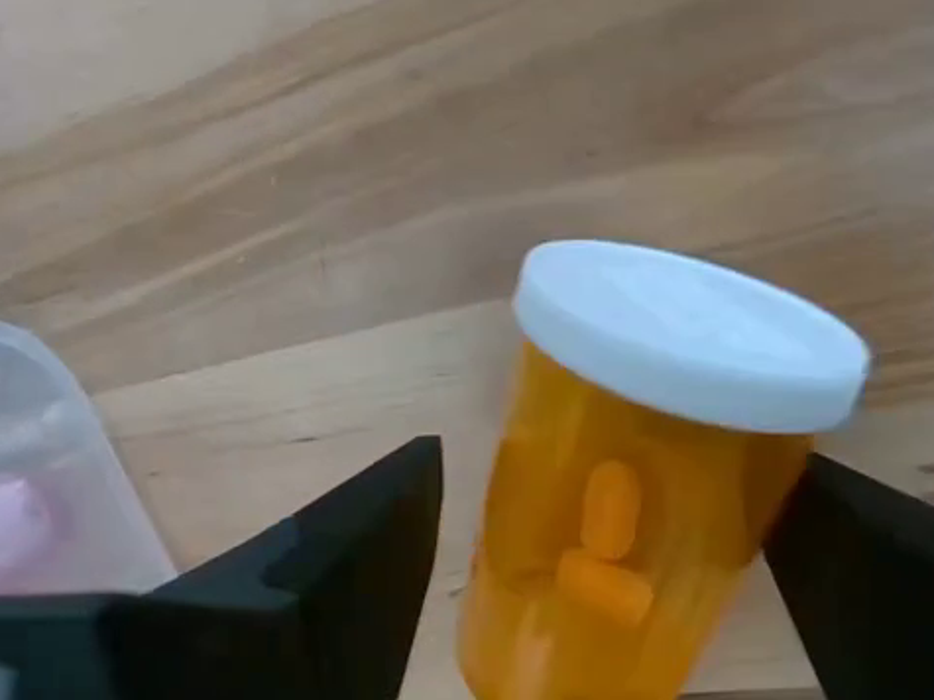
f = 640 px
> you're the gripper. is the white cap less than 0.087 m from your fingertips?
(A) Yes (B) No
(A) Yes
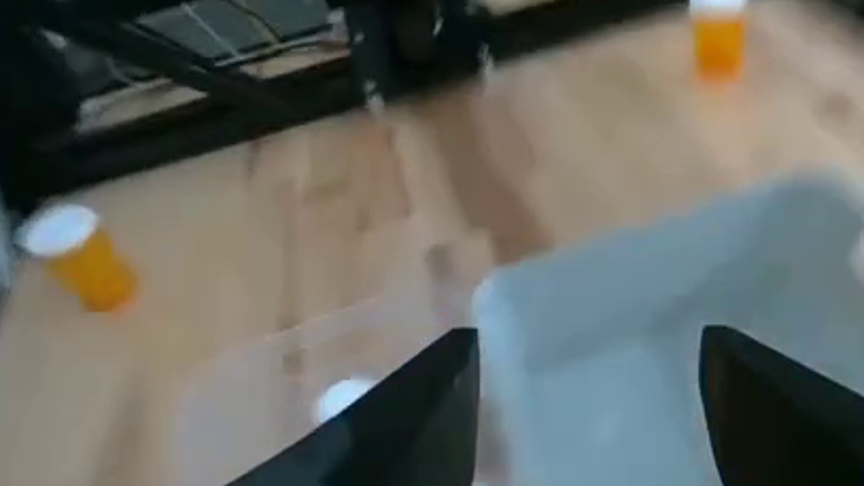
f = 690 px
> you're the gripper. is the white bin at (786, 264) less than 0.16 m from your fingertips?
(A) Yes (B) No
(B) No
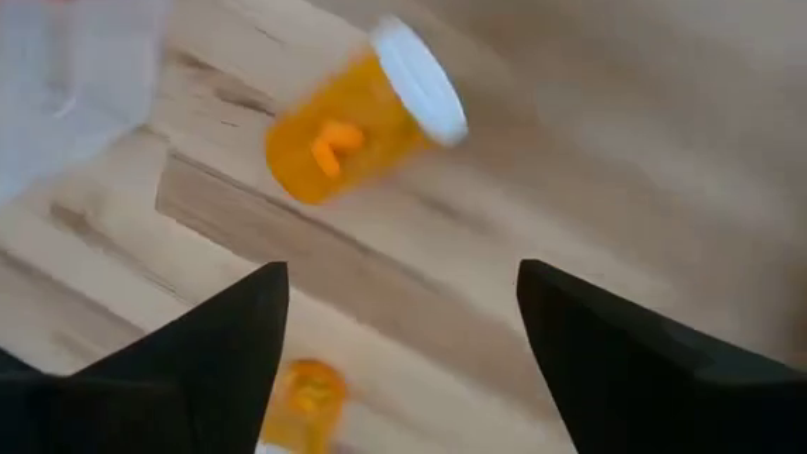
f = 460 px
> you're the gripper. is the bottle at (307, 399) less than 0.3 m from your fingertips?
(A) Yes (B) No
(A) Yes
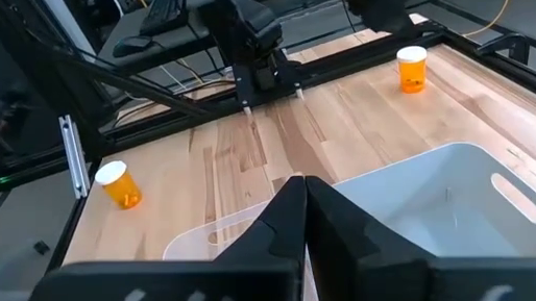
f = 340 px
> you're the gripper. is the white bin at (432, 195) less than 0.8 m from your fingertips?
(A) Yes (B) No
(A) Yes
